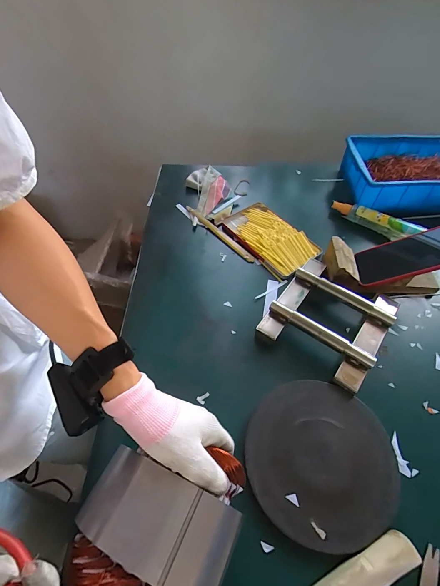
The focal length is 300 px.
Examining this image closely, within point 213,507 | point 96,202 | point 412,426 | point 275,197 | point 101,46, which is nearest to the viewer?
point 213,507

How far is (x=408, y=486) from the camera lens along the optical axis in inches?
15.27

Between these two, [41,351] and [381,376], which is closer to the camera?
[41,351]

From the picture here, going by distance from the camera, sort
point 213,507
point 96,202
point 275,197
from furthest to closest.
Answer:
point 96,202
point 275,197
point 213,507

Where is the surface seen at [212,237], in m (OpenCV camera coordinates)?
(-0.016, -0.119, 0.649)

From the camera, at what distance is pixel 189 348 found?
1.613 ft

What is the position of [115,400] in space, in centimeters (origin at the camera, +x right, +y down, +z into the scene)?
(-9.2, 9.5, 26.5)

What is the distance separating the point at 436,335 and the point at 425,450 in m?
0.199

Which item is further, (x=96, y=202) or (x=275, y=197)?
(x=96, y=202)

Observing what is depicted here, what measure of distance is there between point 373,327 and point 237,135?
122.1 cm

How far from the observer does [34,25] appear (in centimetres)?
122.2

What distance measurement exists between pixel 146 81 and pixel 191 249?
1.184 meters

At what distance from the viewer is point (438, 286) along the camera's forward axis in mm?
568

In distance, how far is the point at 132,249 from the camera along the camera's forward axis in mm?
1261

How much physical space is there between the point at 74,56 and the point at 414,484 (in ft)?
6.000

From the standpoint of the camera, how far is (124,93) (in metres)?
1.516

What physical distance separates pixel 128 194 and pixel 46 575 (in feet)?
5.420

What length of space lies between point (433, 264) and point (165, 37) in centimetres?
120.3

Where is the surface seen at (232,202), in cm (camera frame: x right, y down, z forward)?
(2.9, -21.4, 70.8)

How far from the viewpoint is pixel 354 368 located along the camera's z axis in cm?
45.9

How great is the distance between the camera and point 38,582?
212mm

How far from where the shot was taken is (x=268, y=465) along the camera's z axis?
1.273 ft
